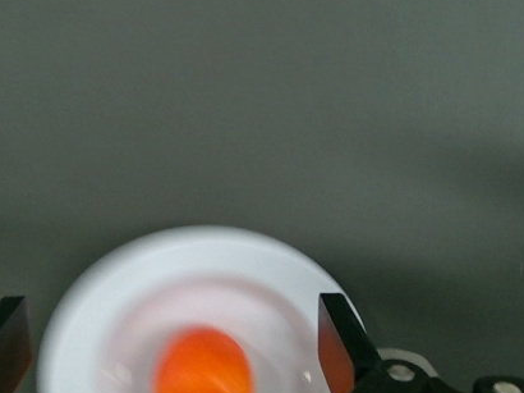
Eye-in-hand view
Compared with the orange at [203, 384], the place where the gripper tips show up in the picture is higher.
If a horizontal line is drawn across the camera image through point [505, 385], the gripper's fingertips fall above it.
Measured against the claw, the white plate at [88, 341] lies left.
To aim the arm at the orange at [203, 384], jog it 0.8 centimetres to the right and 11.0 centimetres down.
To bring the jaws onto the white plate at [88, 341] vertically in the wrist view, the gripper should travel 9.2 centimetres down.
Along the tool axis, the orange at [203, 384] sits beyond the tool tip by 14.7 centimetres.
